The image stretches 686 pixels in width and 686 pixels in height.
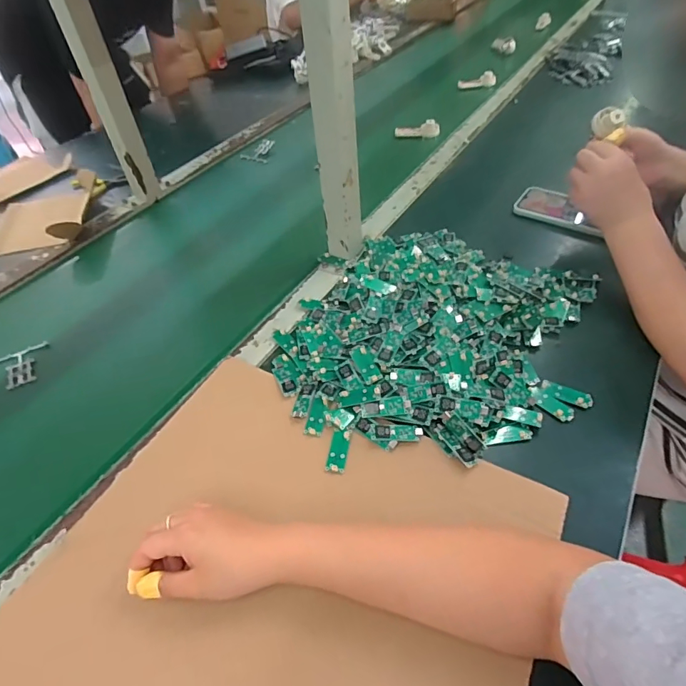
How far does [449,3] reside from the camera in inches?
61.99

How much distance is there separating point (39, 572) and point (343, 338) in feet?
1.20

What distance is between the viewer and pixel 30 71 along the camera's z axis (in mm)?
1261

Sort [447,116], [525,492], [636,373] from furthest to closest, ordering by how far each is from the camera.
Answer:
[447,116], [636,373], [525,492]

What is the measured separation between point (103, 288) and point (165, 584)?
57.6 centimetres

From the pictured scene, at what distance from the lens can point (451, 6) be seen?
1572 mm

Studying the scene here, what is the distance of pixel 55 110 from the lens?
1313 mm

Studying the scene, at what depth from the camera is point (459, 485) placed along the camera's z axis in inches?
16.72

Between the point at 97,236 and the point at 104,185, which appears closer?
the point at 97,236

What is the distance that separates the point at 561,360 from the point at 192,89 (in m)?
1.33

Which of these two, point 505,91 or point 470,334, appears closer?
point 470,334

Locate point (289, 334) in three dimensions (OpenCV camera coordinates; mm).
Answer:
(-67, -10, 572)

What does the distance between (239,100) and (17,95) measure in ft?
2.04

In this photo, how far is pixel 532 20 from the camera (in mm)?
1463

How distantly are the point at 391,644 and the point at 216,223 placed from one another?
2.468ft

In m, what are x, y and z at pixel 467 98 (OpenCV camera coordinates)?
(0.301, -0.590, 1.100)

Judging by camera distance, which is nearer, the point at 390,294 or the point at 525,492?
the point at 525,492

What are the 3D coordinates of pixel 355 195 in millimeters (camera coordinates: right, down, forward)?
(17, -199, 615)

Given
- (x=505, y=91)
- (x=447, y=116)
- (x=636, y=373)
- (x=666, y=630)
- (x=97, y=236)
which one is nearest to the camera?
(x=666, y=630)

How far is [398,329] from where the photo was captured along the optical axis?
0.52m

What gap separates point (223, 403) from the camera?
0.51 metres

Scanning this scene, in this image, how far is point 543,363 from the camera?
536mm

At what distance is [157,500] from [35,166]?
2.681 feet
